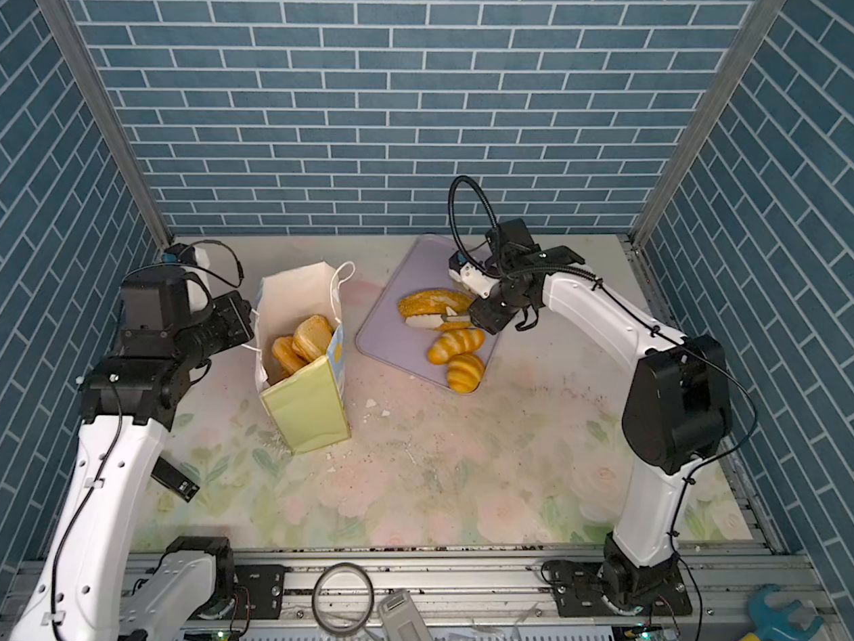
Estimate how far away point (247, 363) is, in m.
0.707
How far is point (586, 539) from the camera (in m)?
0.805
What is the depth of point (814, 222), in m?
0.768
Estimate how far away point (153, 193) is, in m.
1.191
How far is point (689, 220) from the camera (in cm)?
109.4
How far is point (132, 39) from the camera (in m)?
0.919
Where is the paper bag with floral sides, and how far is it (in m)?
(298, 324), 0.851 m
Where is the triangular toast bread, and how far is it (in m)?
(310, 340), 0.823 m
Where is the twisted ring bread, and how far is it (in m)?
(285, 359), 0.834 m
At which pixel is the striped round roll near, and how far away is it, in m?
(465, 371), 0.951 m
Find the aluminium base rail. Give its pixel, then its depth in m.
(475, 608), 0.740 m
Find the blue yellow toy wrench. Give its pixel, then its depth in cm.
(779, 624), 70.5 cm
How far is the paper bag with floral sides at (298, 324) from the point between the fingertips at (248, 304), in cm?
13.2
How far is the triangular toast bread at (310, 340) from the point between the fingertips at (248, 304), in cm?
13.4
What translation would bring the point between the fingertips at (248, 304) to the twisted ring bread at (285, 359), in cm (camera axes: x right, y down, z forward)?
3.7, 9.5, 9.6
